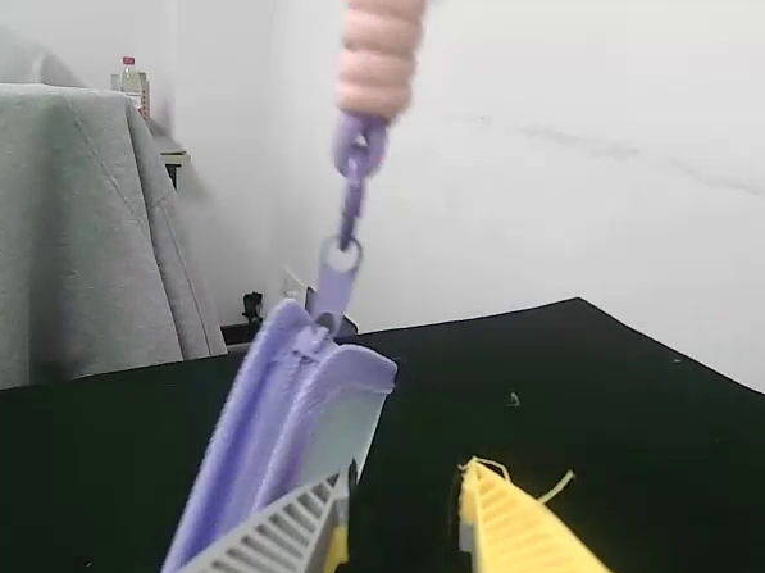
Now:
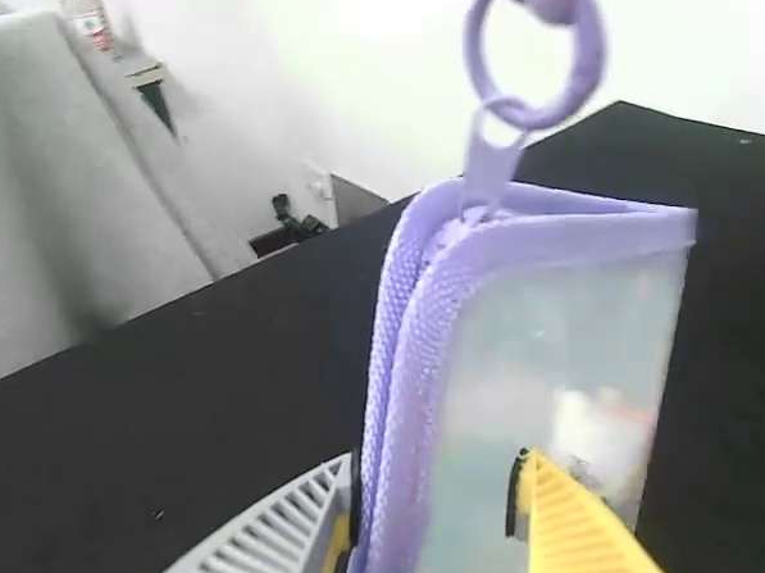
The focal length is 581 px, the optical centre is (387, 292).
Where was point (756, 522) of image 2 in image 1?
out of view
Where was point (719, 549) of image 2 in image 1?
out of view
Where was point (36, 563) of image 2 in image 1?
out of view
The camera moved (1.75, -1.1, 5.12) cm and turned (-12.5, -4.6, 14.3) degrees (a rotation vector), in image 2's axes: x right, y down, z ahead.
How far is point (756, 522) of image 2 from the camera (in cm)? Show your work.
In image 1: out of view, so can't triangulate
Depth ≈ 27.8 cm
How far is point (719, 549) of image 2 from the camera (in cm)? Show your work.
In image 1: out of view, so can't triangulate
Depth ≈ 27.2 cm
